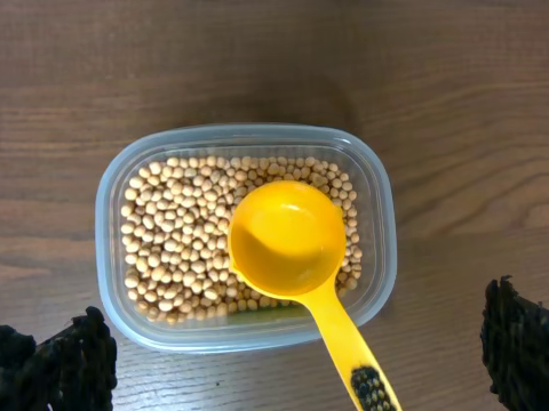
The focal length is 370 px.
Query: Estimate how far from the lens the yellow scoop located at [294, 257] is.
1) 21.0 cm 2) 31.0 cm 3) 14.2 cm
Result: 1
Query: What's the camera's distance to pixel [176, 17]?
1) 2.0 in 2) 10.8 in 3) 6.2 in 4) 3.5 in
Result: 2
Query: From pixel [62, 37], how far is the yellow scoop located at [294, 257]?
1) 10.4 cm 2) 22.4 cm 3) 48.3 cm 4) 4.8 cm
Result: 2
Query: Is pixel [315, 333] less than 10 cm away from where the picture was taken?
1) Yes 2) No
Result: 2
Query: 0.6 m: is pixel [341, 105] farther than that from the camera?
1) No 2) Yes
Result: 1
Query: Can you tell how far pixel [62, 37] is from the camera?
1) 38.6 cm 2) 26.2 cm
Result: 2
